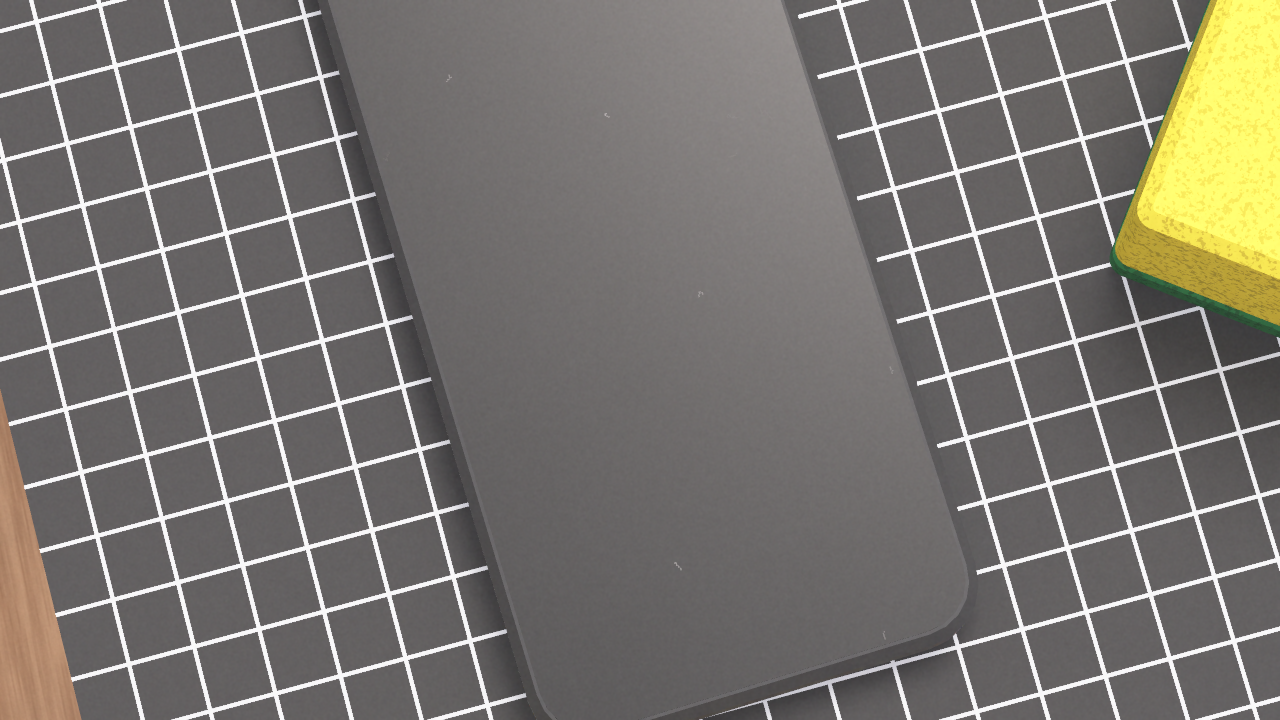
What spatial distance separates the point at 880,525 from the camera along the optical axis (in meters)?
0.565

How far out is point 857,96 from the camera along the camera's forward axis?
1.922 ft

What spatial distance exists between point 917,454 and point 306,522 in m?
0.091

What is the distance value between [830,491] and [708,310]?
32 mm

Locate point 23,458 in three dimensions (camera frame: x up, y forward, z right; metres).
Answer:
(-0.015, 0.575, -0.092)

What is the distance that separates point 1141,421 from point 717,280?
6.7cm

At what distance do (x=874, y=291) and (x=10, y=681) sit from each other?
882mm

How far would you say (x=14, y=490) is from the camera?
4.649 ft

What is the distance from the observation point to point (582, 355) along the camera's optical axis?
1.870 feet

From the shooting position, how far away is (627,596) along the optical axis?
1.848ft

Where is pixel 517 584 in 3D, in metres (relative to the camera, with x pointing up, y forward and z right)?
(-0.033, 0.564, -0.018)

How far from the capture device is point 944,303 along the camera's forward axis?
0.580m

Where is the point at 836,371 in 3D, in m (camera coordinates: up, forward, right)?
(-0.002, 0.570, 0.029)

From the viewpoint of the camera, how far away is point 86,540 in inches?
22.56

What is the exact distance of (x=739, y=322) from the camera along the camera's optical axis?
1.873 feet

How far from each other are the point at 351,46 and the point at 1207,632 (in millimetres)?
154

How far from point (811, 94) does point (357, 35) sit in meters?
0.069

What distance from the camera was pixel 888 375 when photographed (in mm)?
570
